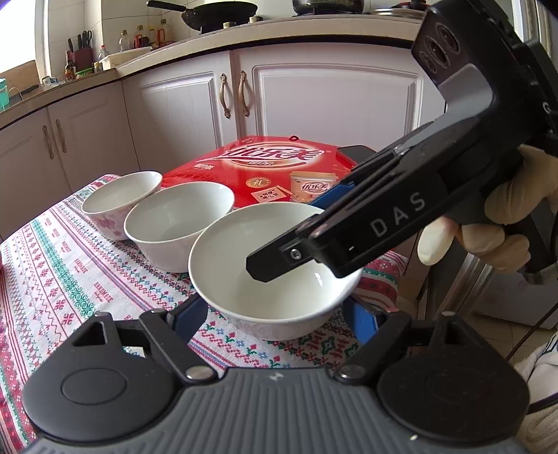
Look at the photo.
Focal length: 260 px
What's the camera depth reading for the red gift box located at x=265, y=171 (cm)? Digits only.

44.2

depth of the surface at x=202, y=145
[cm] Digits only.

86.4

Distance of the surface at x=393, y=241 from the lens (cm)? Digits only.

8.2

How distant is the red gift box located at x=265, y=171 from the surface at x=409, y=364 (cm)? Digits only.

41.4

